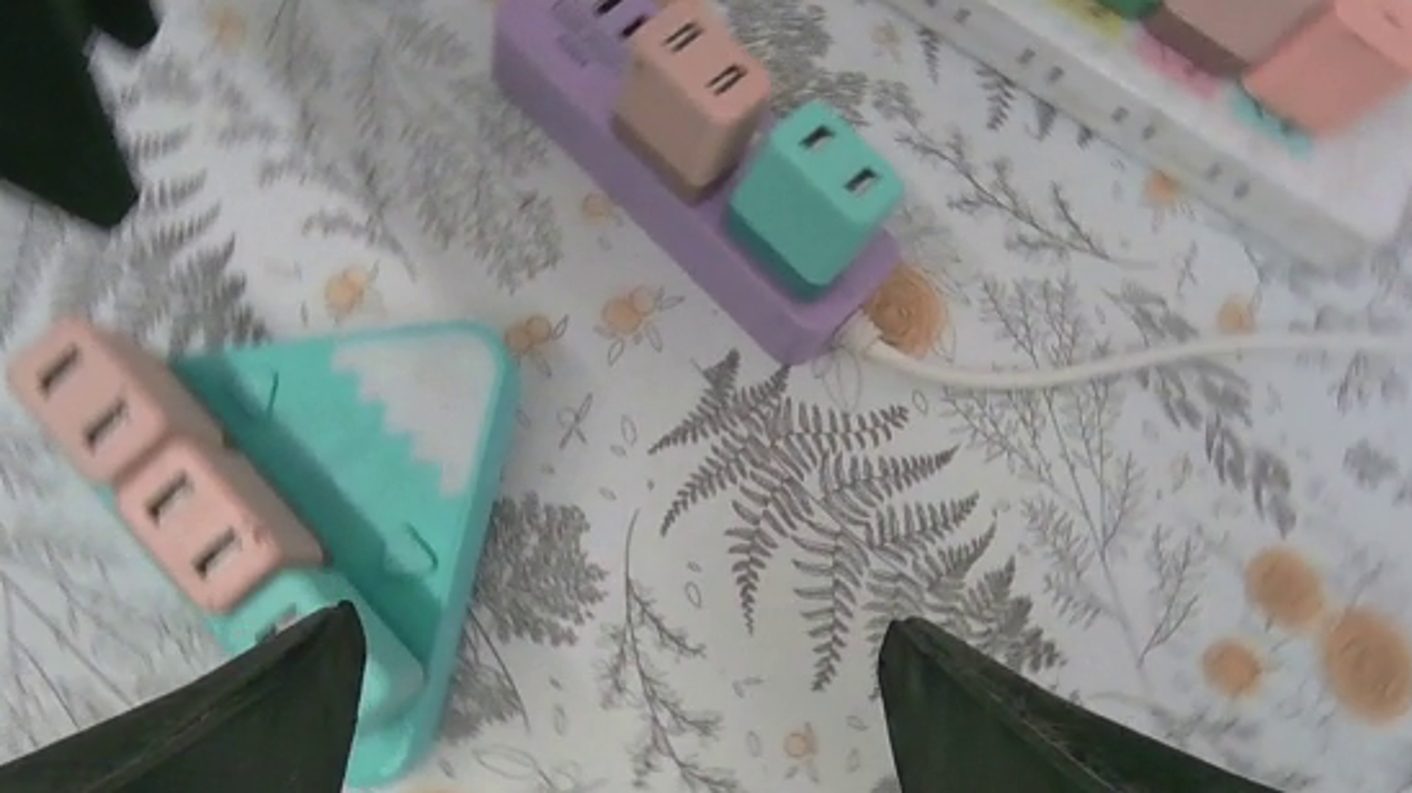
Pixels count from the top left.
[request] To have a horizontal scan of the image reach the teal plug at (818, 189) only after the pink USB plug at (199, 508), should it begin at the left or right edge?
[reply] left
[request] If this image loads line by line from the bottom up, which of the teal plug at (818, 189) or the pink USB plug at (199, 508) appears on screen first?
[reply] the pink USB plug
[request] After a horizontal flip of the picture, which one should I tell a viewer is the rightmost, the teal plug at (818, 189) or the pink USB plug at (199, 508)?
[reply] the pink USB plug
